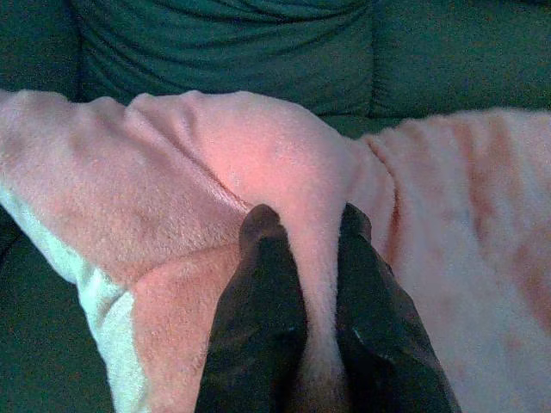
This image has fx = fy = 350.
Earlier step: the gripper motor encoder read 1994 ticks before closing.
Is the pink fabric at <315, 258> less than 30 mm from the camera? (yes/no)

No

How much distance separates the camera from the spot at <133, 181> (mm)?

114 mm

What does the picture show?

Two dark gripper fingers hold a bunched fold of a soft pink blanket with a pale edge, lying on a dark green couch.

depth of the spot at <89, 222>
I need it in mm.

109 mm

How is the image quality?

Dim, grainy and slightly blurry

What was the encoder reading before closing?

1994 ticks

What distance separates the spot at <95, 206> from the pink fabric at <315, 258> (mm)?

78 mm

